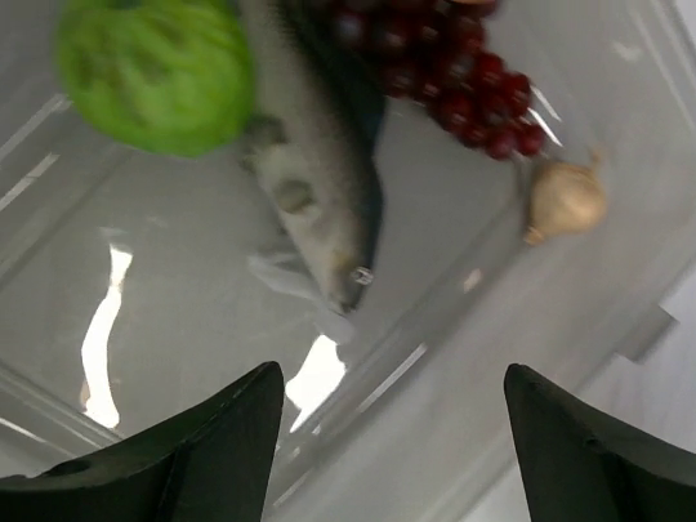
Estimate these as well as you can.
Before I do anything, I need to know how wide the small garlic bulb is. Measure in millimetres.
About 45 mm.
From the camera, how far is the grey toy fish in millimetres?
About 246 mm.
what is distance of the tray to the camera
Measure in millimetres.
About 277 mm.
